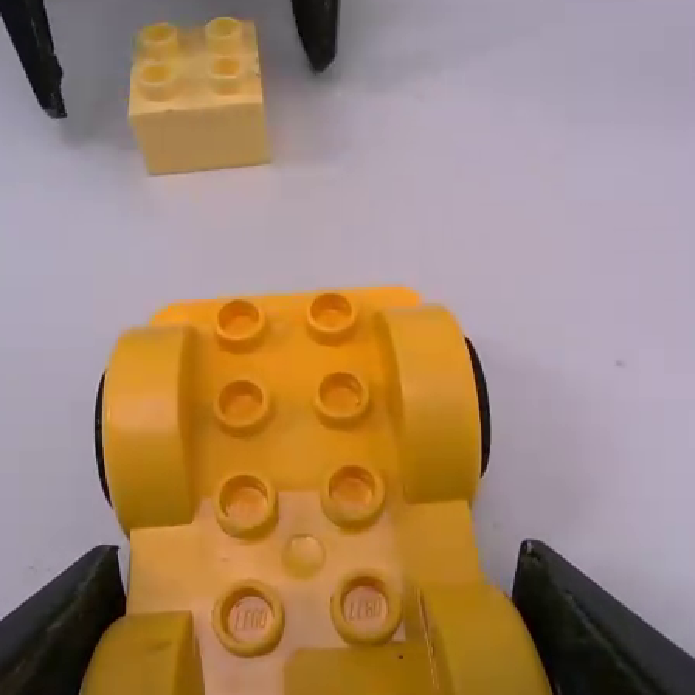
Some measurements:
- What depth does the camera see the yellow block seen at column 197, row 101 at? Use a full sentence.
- Along the camera's viewing axis, the yellow block seen at column 197, row 101 is 14.3cm out.
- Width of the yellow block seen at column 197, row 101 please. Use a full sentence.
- From the image, the width of the yellow block seen at column 197, row 101 is estimated at 3.2cm.
